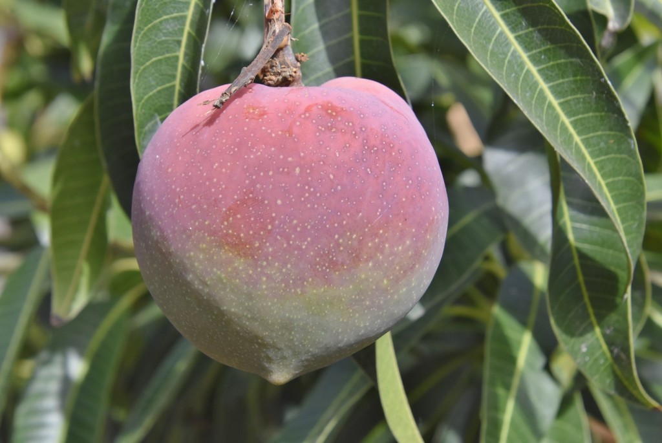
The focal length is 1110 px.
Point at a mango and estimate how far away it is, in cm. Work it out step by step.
Position in the image: (288, 223)
Opposite edges: (142, 273), (439, 170)
Size in the image = sqrt((439 - 142)^2 + (273 - 170)^2) = 314 px
Actual size: about 8.7 cm
Distance = focal length * actual size / size in the image = 1110 * 8.7 / 314 = 30.8 cm
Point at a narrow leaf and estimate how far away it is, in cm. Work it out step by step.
Position in the image: (408, 331)
Opposite edges: (287, 442), (496, 205)
Size in the image = sqrt((496 - 287)^2 + (442 - 205)^2) = 316 px
Actual size: about 13.1 cm
Distance = focal length * actual size / size in the image = 1110 * 13.1 / 316 = 46.0 cm
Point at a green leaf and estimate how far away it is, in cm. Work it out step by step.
Position in the image: (591, 288)
Opposite edges: (556, 157), (615, 393)
Size in the image = sqrt((615 - 556)^2 + (393 - 157)^2) = 243 px
Actual size: about 8.4 cm
Distance = focal length * actual size / size in the image = 1110 * 8.4 / 243 = 38.4 cm
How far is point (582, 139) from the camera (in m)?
0.345
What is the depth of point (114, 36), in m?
0.397
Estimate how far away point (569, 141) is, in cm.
34.3
